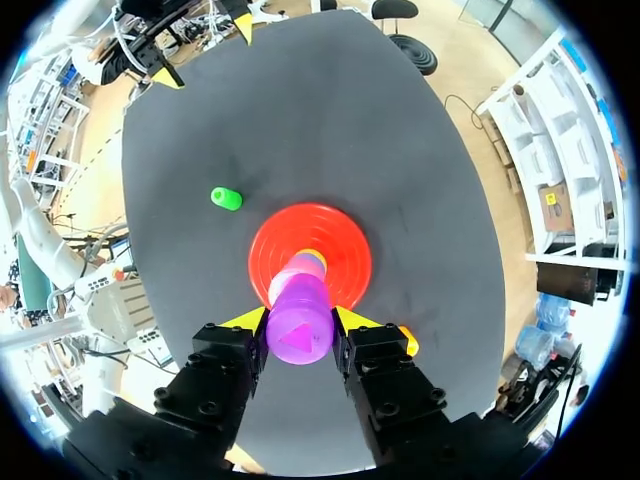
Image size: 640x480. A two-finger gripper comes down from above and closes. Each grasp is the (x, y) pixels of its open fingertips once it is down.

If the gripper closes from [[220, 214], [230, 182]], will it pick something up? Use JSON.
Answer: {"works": true}

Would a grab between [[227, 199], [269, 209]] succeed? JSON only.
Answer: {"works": false, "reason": "finger_hits_object"}

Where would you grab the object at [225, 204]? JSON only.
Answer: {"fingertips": [[223, 214], [235, 184]]}

